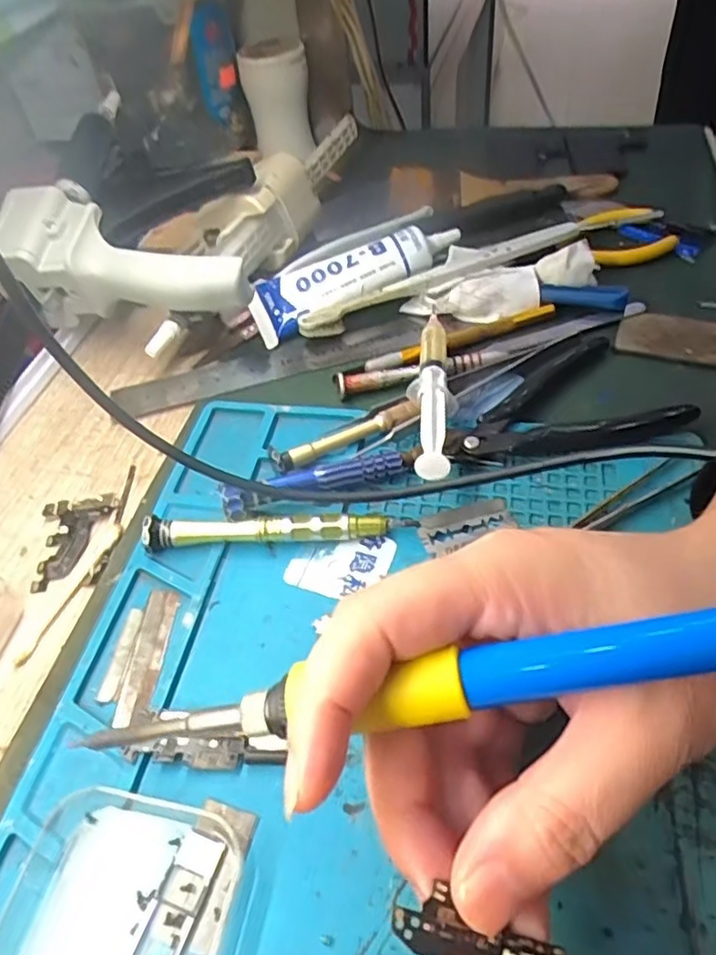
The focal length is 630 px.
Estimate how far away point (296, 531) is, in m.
0.27
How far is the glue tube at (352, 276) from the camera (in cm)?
38.9
